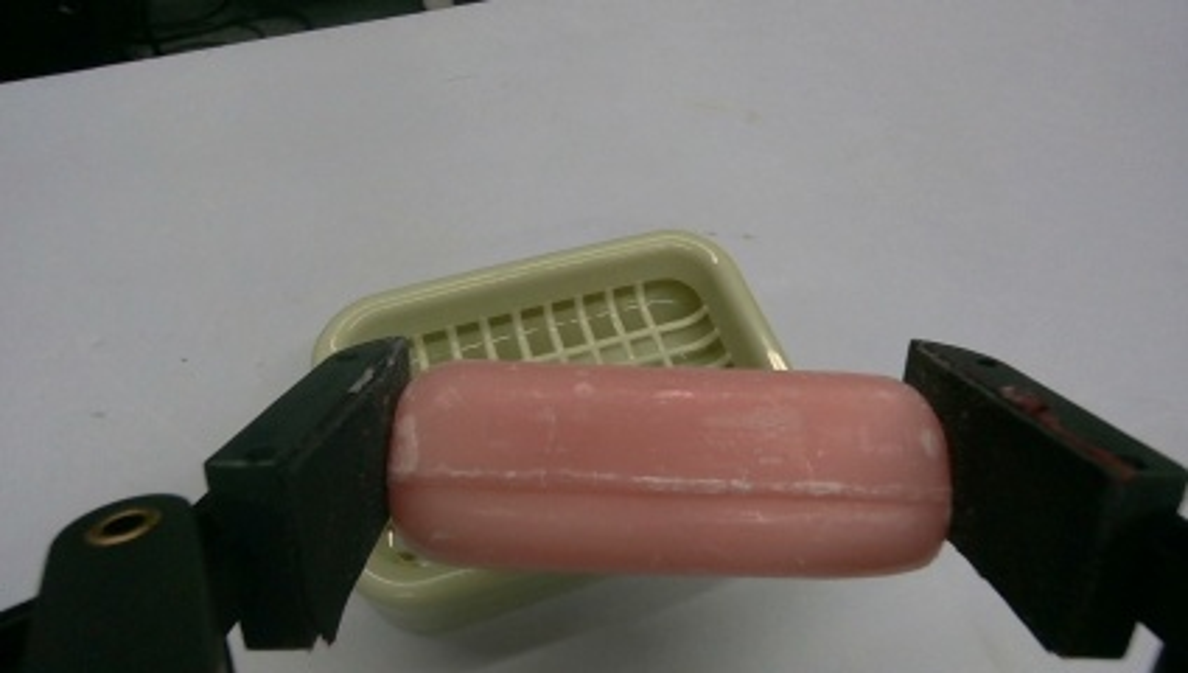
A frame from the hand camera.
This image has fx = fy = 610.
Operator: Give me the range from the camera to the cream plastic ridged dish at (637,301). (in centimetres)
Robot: I'd estimate 19.0 centimetres.
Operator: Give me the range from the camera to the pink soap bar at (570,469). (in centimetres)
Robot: I'd estimate 7.7 centimetres.
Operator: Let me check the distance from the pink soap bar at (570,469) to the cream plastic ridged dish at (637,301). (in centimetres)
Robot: I'd say 11.8 centimetres.
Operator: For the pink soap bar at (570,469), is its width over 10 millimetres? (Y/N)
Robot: Y.
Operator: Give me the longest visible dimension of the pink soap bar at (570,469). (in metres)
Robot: About 0.073 metres.
